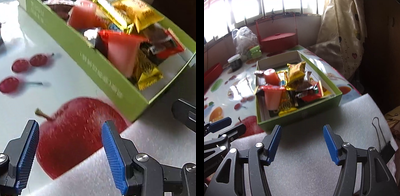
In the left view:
depth check: the green cardboard box at column 100, row 67 vs the point at column 159, row 46, which is farther It's the point at column 159, row 46.
From this vantage point, how far off is the point at column 85, row 9? Roughly 16.9 centimeters from the viewpoint.
What depth would a depth sensor at the camera report for the point at column 57, row 86? 16.0 centimeters or so.
If I'm looking through this camera, how far away is the point at column 139, row 148? I'd estimate 14.2 centimeters.
What depth does the camera see the point at column 160, row 3 at? Roughly 78.5 centimeters from the viewpoint.
how far behind the point at column 66, row 165, depth-wise, is the point at column 16, row 20? The point at column 16, row 20 is 7.1 centimeters farther back.
Could you tell me how far apart the point at column 66, row 165 and the green cardboard box at column 100, row 67 really are? roughly 8.8 centimeters
